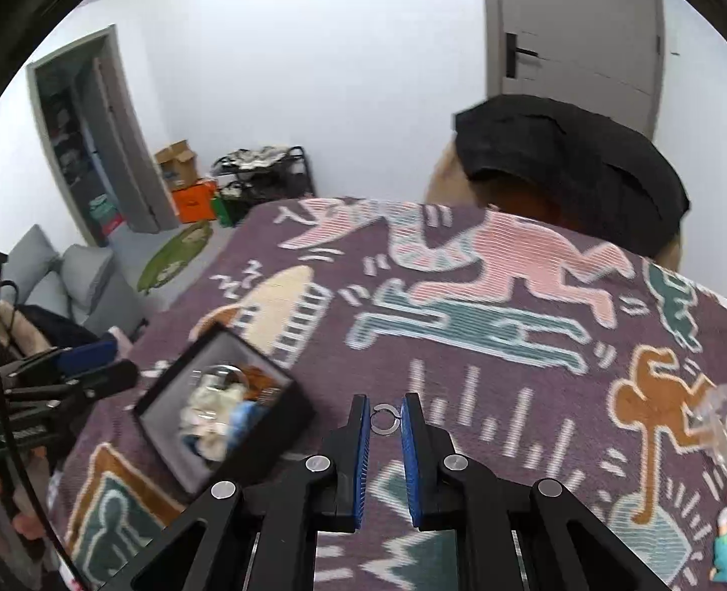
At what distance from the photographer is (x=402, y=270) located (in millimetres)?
345

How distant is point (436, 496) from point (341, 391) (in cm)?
19.0

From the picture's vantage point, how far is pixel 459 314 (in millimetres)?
287

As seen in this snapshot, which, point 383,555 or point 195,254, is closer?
point 383,555

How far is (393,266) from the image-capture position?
35.2cm

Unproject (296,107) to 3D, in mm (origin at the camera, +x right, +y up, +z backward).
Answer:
(-394, 1092, -1516)

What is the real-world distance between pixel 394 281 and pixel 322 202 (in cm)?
18.4

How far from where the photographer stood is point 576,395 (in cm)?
20.6

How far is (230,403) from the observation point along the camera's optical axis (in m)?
0.203

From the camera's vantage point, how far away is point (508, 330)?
0.265 meters

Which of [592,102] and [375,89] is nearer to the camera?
[592,102]

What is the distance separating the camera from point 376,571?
0.139 meters

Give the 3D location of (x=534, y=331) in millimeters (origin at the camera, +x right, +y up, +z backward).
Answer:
(162, -31, -260)

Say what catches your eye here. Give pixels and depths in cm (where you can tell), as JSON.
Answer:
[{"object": "box", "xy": [278, 434], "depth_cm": 19.3}, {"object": "small silver open ring", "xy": [384, 419]}]

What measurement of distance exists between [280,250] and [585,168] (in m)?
0.521

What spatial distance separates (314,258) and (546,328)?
279 millimetres

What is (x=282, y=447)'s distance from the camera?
0.204 m
